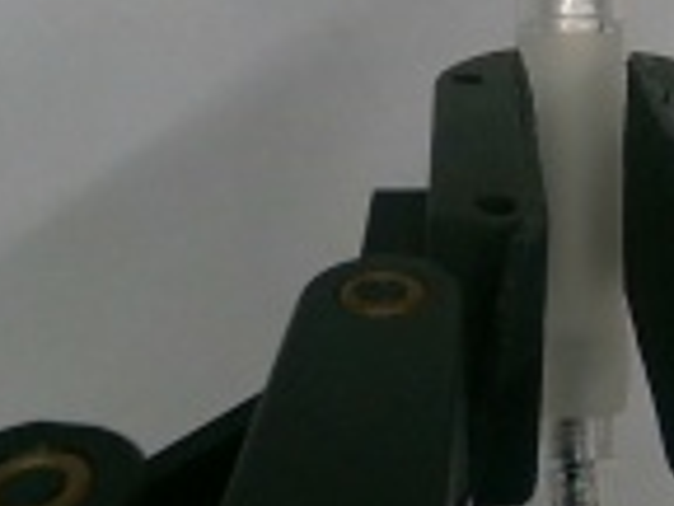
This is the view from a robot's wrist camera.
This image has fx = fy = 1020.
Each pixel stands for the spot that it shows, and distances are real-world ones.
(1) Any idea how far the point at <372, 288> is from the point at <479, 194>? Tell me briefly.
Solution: 1.2 centimetres
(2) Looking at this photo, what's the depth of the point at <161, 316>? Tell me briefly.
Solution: It's about 14.7 centimetres away.
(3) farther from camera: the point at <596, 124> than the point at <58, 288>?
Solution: no
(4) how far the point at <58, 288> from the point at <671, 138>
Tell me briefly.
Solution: ~9.0 centimetres
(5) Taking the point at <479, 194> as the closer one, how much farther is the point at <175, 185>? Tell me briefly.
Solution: Roughly 6.6 centimetres.
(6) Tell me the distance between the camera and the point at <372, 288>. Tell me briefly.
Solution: About 7.7 centimetres from the camera.
